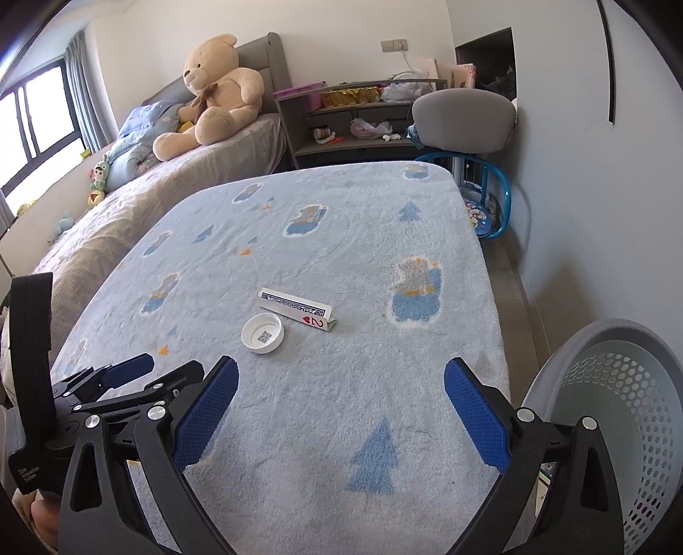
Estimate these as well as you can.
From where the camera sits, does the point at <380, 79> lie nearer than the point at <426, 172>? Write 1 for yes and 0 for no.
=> 0
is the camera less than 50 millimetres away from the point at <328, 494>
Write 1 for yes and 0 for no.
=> 0
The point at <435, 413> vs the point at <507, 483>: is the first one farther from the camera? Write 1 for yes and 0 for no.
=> 1
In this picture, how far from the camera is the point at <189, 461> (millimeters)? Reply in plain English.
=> Around 60 millimetres.
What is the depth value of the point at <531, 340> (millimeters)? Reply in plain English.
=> Approximately 619 millimetres.
